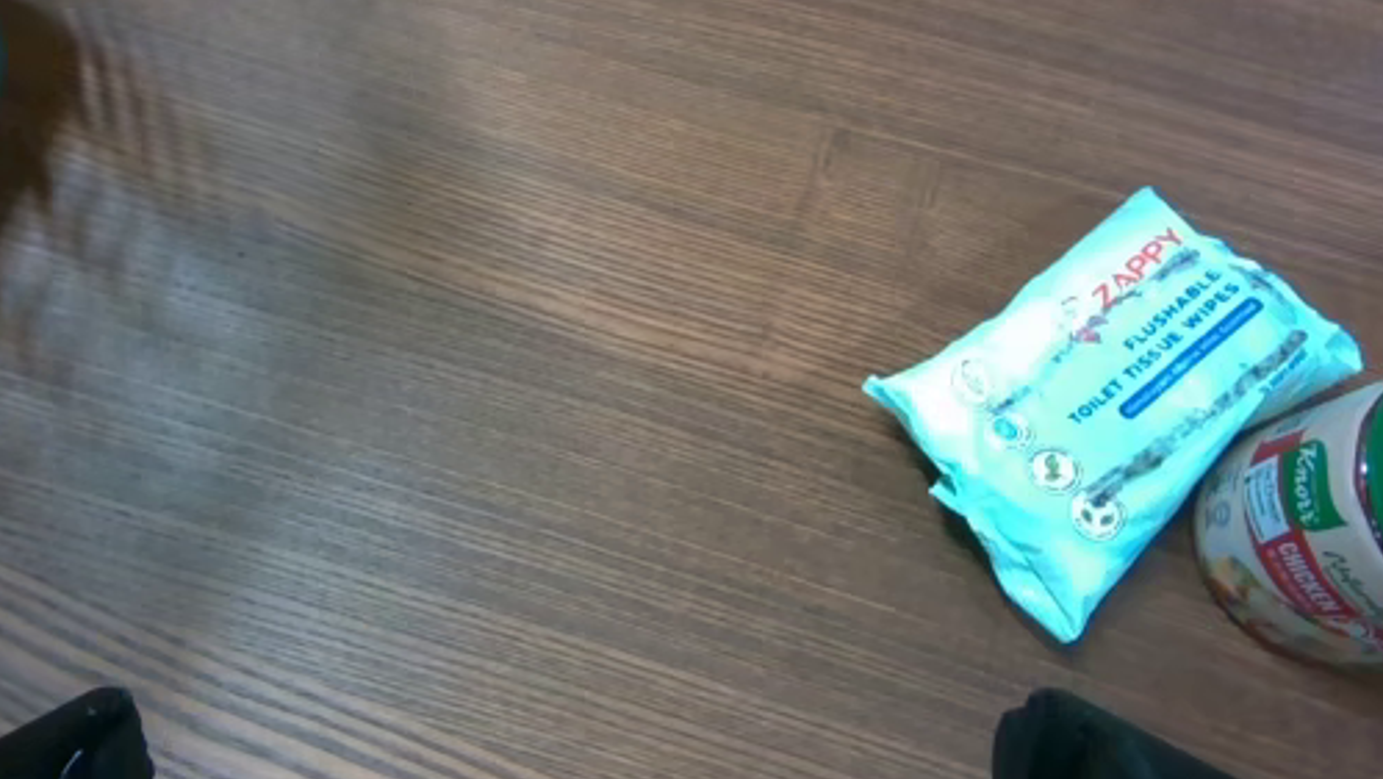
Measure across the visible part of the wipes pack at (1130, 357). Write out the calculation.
Physical size ≈ 10.7 cm
Edges: (965, 515), (1238, 255)
Size in pixels = √((1238 - 965)² + (515 - 255)²) = 377 px
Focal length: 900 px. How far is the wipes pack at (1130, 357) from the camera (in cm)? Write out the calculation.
Distance from the camera = focal length · physical size / size in pixels = 900 · 10.7 / 377 = 25.5 cm
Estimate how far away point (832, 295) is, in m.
0.283
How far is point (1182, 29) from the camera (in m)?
0.316
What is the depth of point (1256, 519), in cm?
22.9
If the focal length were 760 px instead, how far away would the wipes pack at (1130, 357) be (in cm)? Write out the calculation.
Distance from the camera = focal length · physical size / size in pixels = 760 · 10.7 / 377 = 21.6 cm
